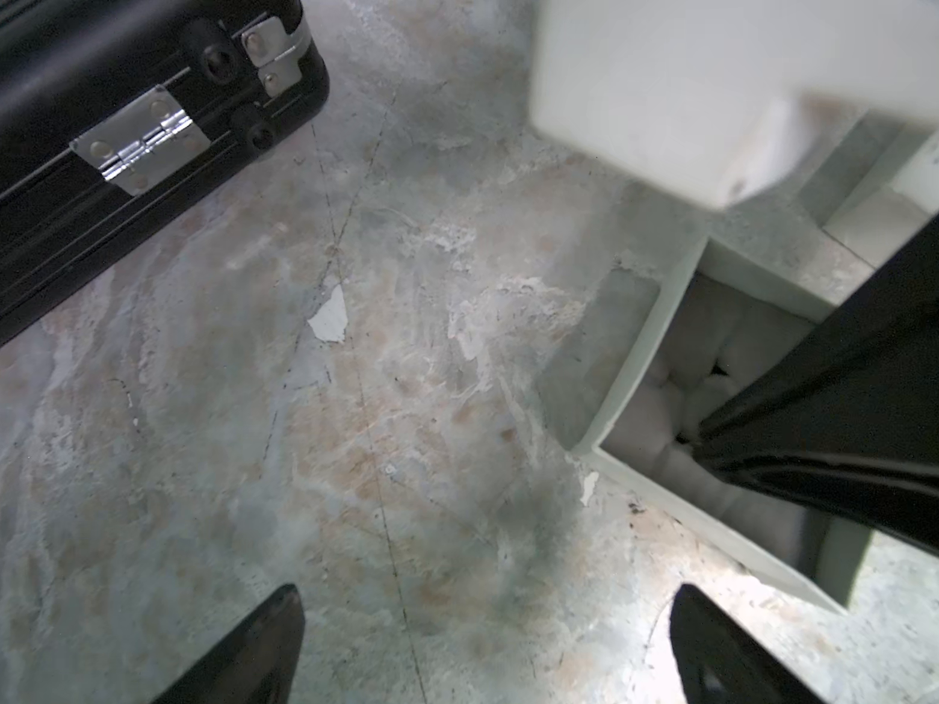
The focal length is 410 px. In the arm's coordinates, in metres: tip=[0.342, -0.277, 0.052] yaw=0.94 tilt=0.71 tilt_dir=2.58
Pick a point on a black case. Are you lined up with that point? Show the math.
Black case: pixel (25, 68)
Spot straight below the gripper: (493, 559)
Gap right in the picture ≈ -0.124 m
Gap up in the picture ≈ 0.126 m
Picture right, in the arm's axes = (cos(yaw), sin(yaw)) = (cos(0.94), sin(0.94)) = (0.590, 0.808)
Picture up, in the arm's axes = (-sin(yaw), cos(yaw)) = (-0.808, 0.590)
Move = gap right × picture right + gap up × picture up = -0.124 × (0.590, 0.808) + 0.126 × (-0.808, 0.590) = (-0.175, -0.026) m
New position = tip + move = (0.342, -0.277) + (-0.175, -0.026) = (0.167, -0.303) m
Length of the move = √((-0.175)² + (-0.026)²) = 0.177 m
Lined up (within 0.02 m)? 0.177 ≥ 0.02, so no
